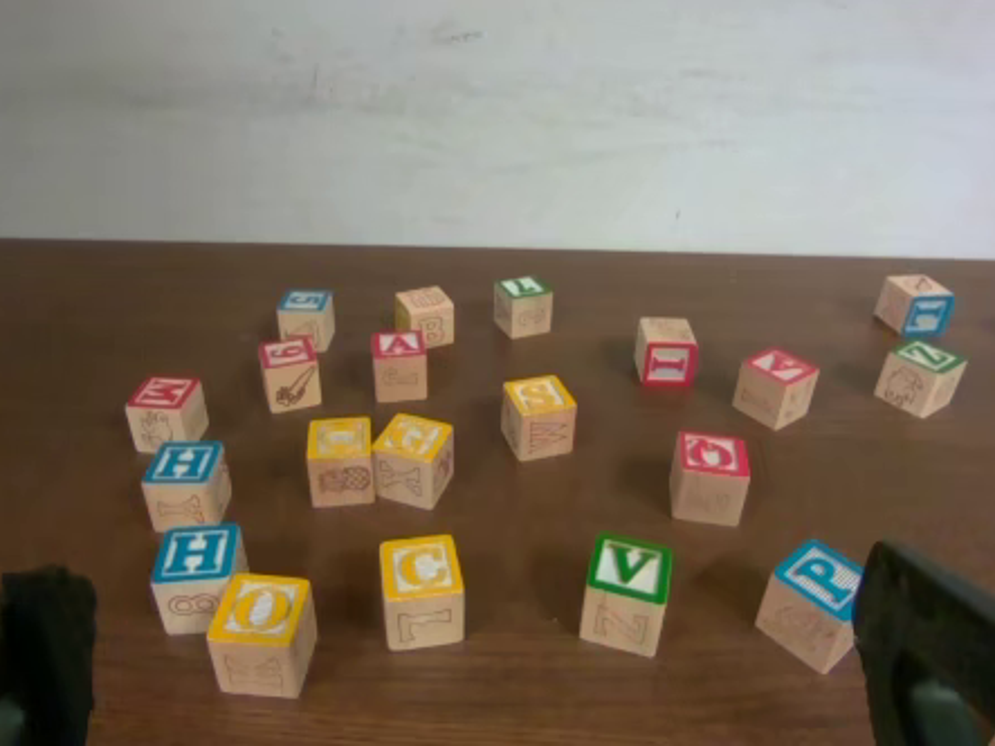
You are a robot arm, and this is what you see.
Operator: Suppose a toy car drives from the blue-faced cube seen at (198, 556) straight to the photo's right side. Does it have to cross the middle of the photo?
Robot: yes
Operator: For a loop over y counting down from height-1 in top-left-origin pixel coordinates, which is reached first, the wooden cube seen at (807, 603) or the green-faced cube seen at (924, 371)?
Robot: the wooden cube
Operator: Suppose you skip the wooden cube seen at (807, 603) except when it is farther from the camera than the green-faced cube seen at (924, 371). Do you skip the wooden cube seen at (807, 603)?
Robot: yes
Operator: Would turning the camera to the right make the blue-faced cube seen at (198, 556) drift toward the edge of the frame?
Robot: yes
Operator: Pulling the green-faced cube seen at (924, 371) to centre it in the picture: is the trailing edge its right or left side?
Robot: right
